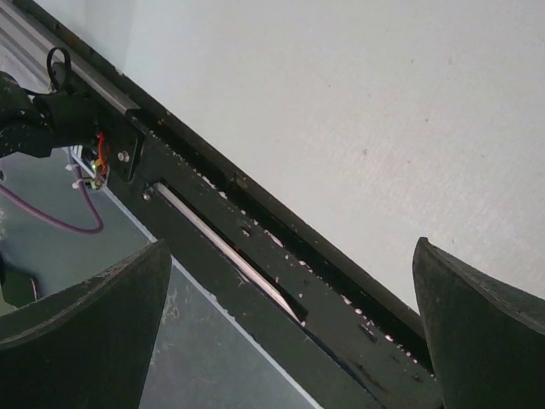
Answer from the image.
Seen from the camera, which is farther off, the point at (216,75) or the point at (113,189)? -> The point at (113,189)
Depth to the point at (358,339), please. A rough figure will do. -> 0.38 m
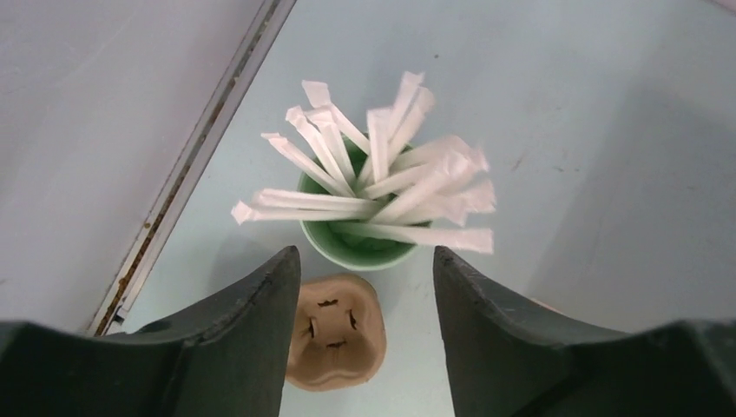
Seen from the camera, which is farther off, the point at (507,350) or the point at (240,79)? -> The point at (240,79)
Depth to the point at (134,321), please. A rough figure will do. -> 0.44 m
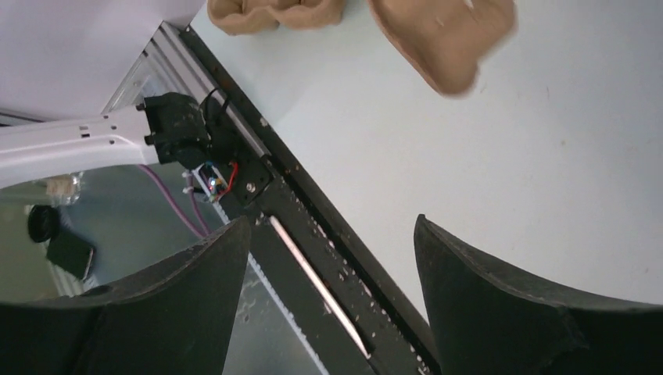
Seen from the camera, which is farther off, the point at (503,291) or the point at (353,66)? -> The point at (353,66)
Depth to the point at (581,192), please. A rough figure will do. -> 0.35 m
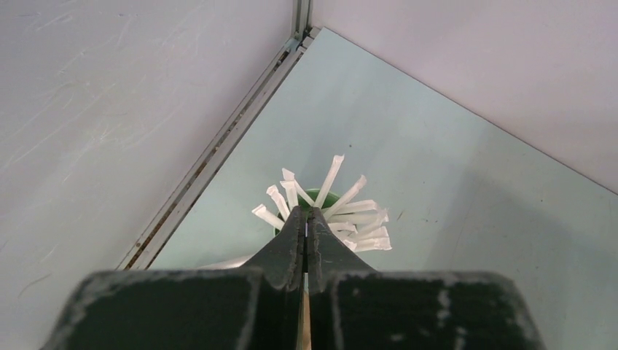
Seen from the camera, which is farther off, the point at (33,233) or the point at (145,179)? -> The point at (145,179)
Depth to the point at (549,34), please. A rough figure will do. -> 0.44 m
